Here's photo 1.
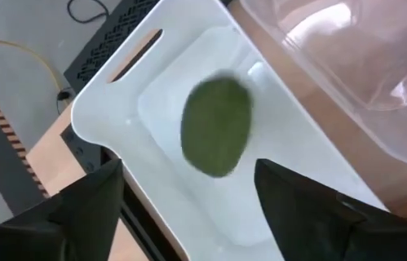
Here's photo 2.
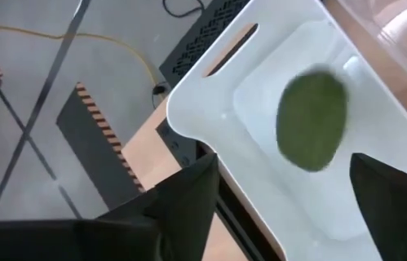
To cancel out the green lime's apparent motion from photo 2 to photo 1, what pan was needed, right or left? Left
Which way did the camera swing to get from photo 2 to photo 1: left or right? Right
